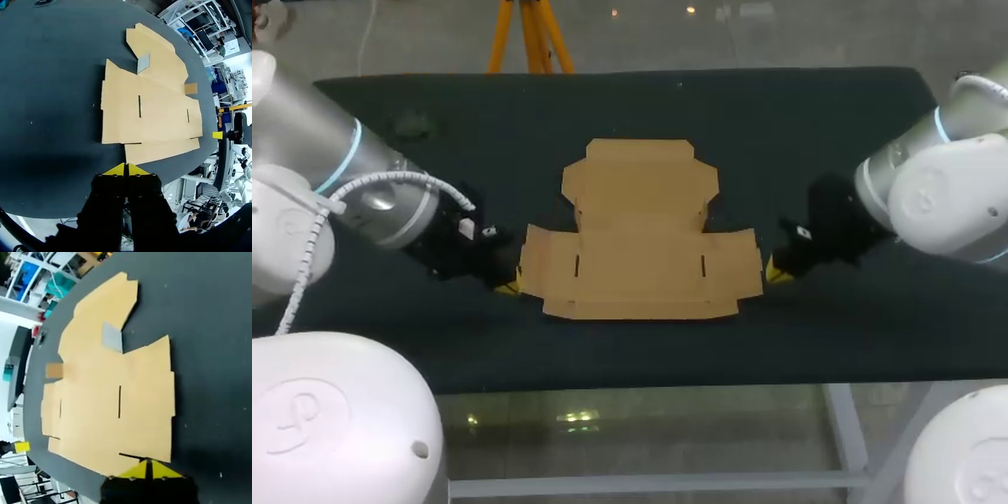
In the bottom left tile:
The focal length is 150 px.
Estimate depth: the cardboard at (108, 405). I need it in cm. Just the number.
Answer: 21.9
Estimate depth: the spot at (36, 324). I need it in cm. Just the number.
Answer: 304.9
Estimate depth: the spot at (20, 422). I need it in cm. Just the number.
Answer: 216.1
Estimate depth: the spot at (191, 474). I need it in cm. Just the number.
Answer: 12.1
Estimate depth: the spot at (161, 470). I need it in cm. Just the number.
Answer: 8.0
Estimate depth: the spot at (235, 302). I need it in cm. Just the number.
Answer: 12.9
